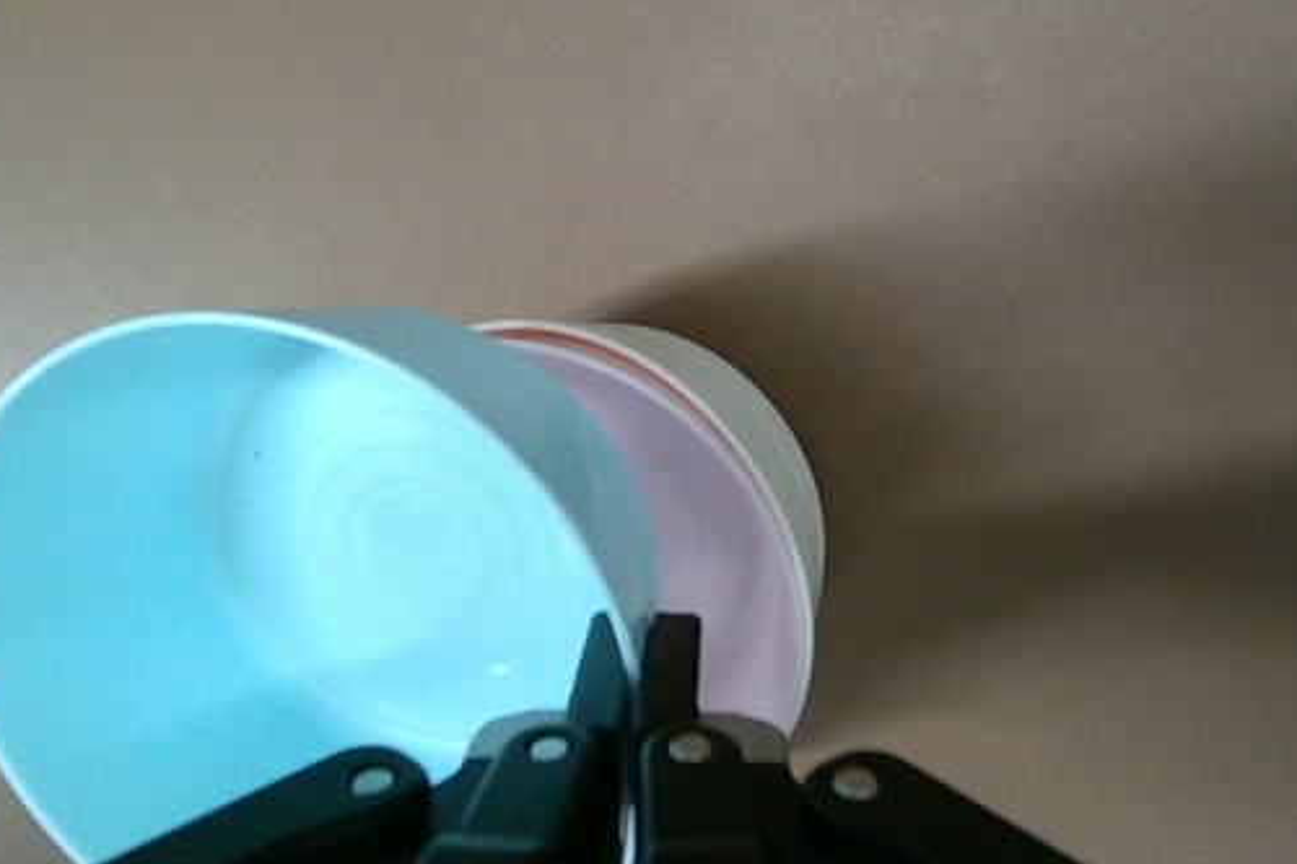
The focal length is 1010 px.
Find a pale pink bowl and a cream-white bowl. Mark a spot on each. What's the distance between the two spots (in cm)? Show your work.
Pale pink bowl: pixel (737, 592), depth ≈ 21.7 cm
Cream-white bowl: pixel (748, 424), depth ≈ 21.5 cm
Offset in the image plane ≈ 3.7 cm
Depth offset = 21.7 - 21.5 = 0.2 cm
Straight-line distance = √(offset in the image plane² + depth offset²) = √(3.7² + 0.2²) = 3.7 cm
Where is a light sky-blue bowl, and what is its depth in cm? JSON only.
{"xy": [271, 592], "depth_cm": 19.3}
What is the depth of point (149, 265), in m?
0.313
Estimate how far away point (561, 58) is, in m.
0.243
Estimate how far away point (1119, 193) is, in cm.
19.9
